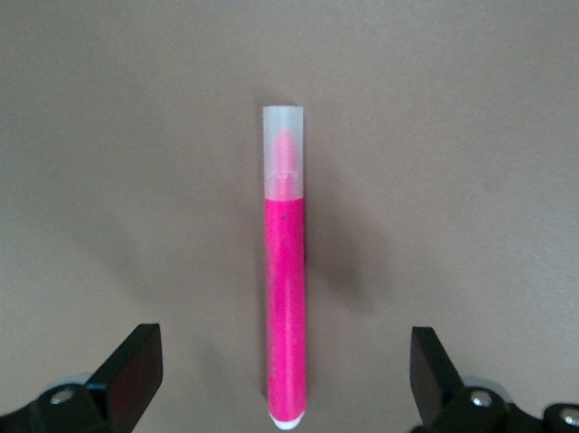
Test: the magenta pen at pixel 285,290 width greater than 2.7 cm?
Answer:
No
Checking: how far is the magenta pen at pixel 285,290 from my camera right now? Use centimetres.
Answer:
17.2 cm from the camera.
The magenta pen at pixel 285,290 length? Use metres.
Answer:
Maybe 0.132 m.
